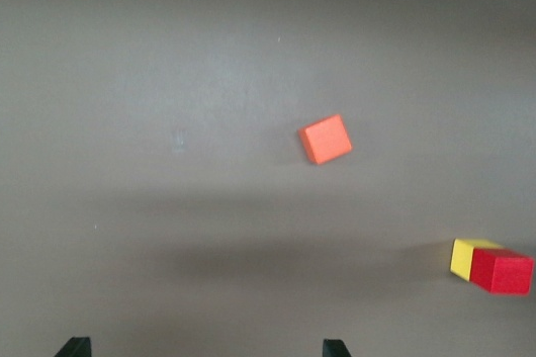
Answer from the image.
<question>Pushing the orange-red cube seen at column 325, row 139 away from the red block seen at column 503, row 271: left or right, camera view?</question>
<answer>left</answer>
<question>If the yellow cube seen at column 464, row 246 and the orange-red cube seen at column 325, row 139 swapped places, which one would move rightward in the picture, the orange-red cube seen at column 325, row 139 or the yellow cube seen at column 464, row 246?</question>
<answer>the orange-red cube</answer>
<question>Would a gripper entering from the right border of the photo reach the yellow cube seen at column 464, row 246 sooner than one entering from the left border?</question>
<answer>yes</answer>
